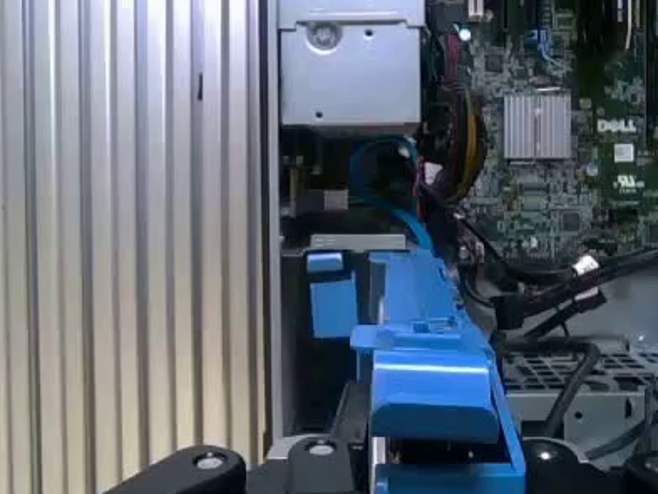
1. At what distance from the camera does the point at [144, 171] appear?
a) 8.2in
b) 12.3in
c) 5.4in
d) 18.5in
d
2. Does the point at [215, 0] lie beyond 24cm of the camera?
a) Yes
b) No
a
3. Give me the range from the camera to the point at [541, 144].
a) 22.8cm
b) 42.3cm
b
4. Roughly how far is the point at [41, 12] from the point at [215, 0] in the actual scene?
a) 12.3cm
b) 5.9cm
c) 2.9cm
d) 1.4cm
a
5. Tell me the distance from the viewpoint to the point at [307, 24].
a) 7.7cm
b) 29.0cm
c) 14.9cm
b
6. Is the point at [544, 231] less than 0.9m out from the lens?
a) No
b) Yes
b
